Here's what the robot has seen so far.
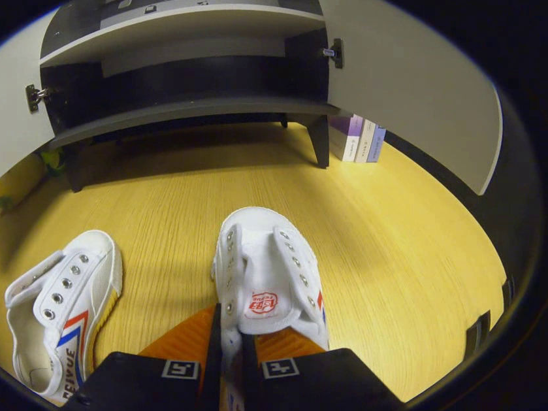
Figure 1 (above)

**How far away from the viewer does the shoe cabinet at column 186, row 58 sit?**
about 36.1 centimetres

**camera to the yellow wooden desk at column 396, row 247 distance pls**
about 22.6 centimetres

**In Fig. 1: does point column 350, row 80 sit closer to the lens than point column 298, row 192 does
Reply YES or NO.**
YES

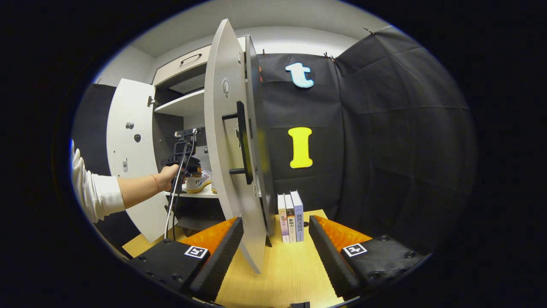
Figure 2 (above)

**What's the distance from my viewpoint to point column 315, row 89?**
about 87.5 centimetres

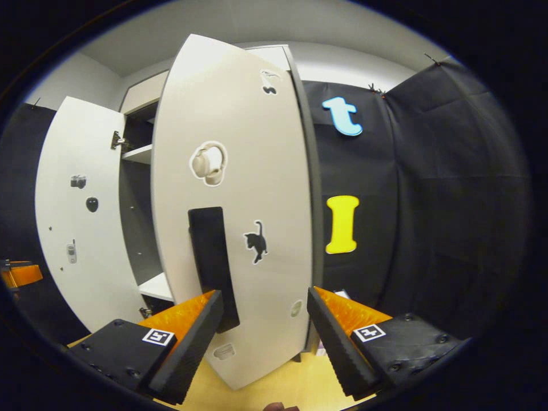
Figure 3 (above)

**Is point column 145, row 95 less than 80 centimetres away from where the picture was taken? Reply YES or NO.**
YES

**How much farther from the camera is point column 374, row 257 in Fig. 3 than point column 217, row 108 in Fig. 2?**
67.0 centimetres

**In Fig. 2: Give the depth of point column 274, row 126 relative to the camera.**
about 89.6 centimetres

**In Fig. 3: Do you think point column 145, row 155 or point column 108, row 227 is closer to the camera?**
point column 108, row 227

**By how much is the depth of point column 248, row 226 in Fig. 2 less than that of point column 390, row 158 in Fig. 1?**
20.0 centimetres

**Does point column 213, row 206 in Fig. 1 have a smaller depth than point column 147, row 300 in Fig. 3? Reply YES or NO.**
YES

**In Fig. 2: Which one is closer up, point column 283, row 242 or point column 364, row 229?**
point column 283, row 242

